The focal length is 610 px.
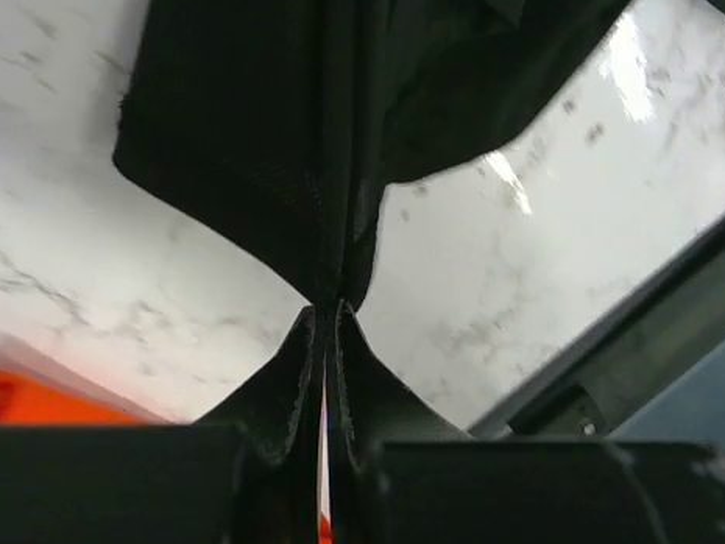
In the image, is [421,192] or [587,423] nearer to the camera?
[421,192]

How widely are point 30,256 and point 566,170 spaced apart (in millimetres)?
213

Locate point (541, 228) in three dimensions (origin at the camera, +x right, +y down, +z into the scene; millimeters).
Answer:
(82, -20, 286)

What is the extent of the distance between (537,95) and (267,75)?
111mm

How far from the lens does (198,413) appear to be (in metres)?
0.253

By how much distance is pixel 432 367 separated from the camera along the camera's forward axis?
0.315 metres

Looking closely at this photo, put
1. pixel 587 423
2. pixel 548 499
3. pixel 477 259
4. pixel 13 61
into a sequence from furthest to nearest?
pixel 587 423
pixel 477 259
pixel 13 61
pixel 548 499

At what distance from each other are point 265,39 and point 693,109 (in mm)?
216

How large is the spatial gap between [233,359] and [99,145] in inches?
4.21

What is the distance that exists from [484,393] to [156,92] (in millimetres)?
262

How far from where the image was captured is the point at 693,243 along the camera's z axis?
1.202 feet

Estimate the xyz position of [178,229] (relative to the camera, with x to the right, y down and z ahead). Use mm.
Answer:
(-59, -14, 194)

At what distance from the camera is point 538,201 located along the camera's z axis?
10.75 inches

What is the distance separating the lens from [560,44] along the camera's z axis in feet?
0.721

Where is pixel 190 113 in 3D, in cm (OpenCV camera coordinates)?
(-4.9, -4.5, 17.0)

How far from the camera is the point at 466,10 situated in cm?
19.9

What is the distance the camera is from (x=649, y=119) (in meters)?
0.274

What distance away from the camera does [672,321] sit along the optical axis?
0.412 metres

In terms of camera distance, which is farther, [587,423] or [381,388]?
[587,423]

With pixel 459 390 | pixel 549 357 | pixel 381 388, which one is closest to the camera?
pixel 381 388

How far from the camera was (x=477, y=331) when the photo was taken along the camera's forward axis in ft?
1.029

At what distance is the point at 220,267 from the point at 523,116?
128 millimetres

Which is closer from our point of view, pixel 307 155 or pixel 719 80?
pixel 307 155
